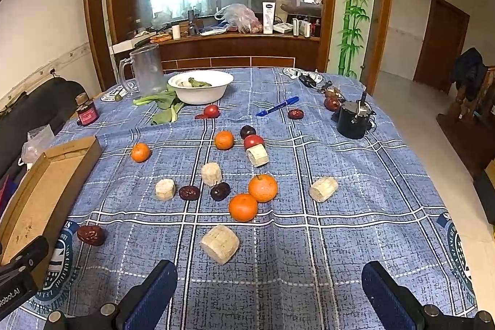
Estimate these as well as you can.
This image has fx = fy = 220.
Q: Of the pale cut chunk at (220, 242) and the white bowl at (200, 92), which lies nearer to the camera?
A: the pale cut chunk
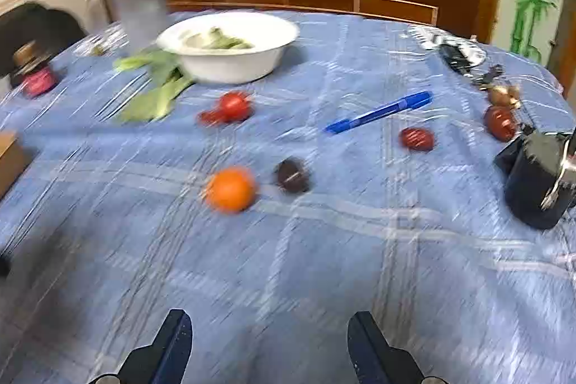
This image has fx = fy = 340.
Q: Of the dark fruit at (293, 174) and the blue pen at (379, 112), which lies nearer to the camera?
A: the dark fruit
